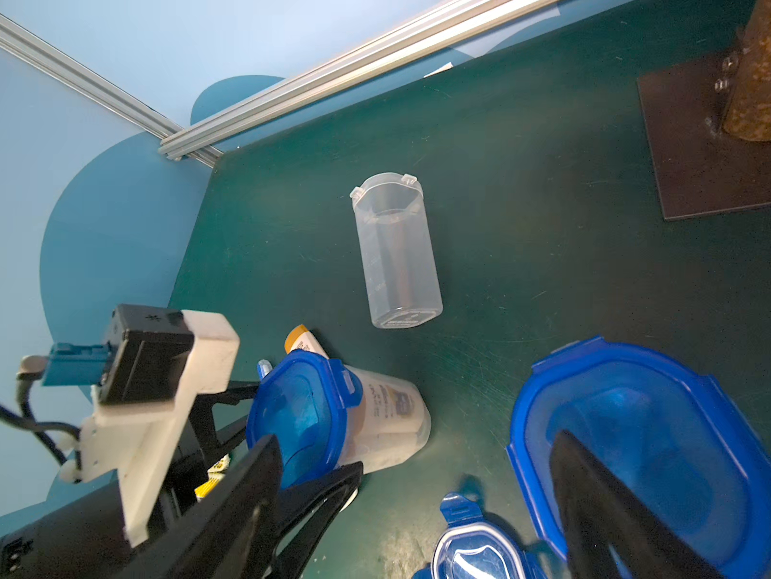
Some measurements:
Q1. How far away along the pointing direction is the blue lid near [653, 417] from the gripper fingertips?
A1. Roughly 3.1 centimeters ahead of the tips.

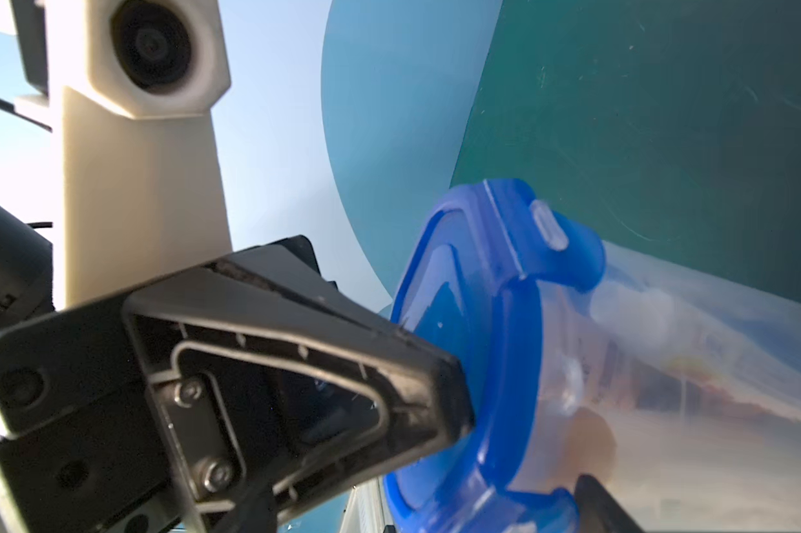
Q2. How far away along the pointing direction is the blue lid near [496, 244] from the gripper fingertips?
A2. Roughly 3.1 centimeters ahead of the tips.

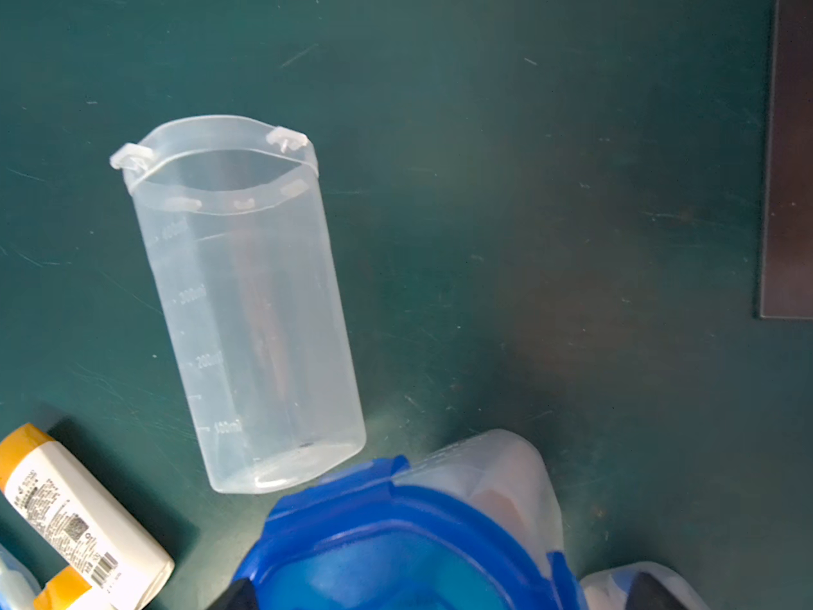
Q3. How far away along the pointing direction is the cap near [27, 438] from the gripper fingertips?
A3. Roughly 13.7 centimeters ahead of the tips.

